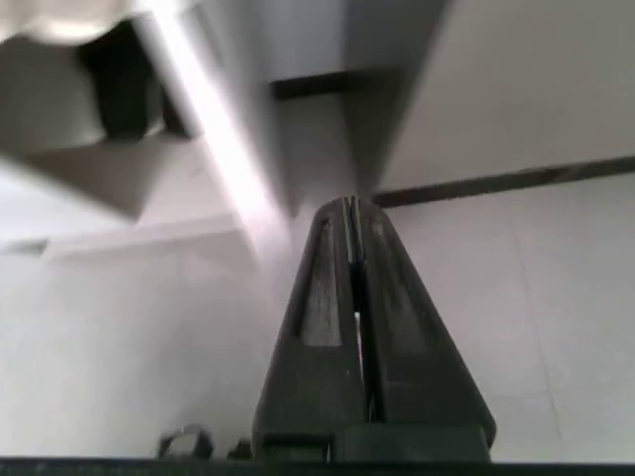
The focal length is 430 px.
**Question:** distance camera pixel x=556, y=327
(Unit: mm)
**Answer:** 1033 millimetres or so.

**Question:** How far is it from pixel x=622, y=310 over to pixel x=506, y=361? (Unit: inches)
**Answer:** Approximately 12.4 inches.

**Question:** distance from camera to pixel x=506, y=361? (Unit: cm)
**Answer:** Close to 102.5 centimetres.

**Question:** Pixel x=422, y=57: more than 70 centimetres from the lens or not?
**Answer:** no

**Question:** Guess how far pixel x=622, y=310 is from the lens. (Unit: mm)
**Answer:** Approximately 1034 millimetres.

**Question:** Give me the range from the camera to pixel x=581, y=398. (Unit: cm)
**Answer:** Around 101.4 centimetres.

